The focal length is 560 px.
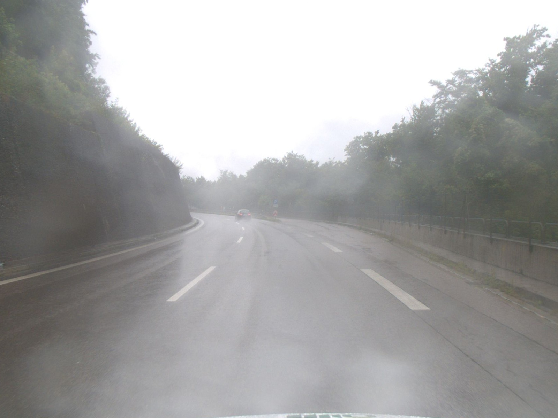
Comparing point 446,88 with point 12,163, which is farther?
point 446,88

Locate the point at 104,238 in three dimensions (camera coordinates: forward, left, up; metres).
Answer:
(24.33, 7.45, -1.20)

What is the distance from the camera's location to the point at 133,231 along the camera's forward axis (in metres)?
29.7

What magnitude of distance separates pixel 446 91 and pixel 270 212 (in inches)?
1043

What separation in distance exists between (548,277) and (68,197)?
1684 cm

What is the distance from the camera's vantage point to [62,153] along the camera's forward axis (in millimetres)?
21793

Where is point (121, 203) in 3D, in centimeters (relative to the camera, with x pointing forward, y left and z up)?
(2860, 790, 24)

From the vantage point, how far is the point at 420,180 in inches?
2169

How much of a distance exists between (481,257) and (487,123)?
1355 cm

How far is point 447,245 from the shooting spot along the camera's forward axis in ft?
64.2

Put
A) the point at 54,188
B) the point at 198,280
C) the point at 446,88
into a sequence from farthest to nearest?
1. the point at 446,88
2. the point at 54,188
3. the point at 198,280

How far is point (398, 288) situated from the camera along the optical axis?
420 inches

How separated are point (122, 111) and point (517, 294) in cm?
2738

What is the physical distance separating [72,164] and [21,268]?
28.4 ft

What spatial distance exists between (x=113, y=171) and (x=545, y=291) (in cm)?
2352

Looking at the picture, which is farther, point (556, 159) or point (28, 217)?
point (556, 159)

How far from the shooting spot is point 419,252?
20.2 meters

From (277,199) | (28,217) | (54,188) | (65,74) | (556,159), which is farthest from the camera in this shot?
(277,199)

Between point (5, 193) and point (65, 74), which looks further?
point (65, 74)

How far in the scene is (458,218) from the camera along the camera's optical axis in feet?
132

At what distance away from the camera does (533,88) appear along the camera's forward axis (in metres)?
44.3

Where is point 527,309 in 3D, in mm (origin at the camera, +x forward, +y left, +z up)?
(8594, -3855, -1481)

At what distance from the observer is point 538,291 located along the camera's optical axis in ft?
30.8
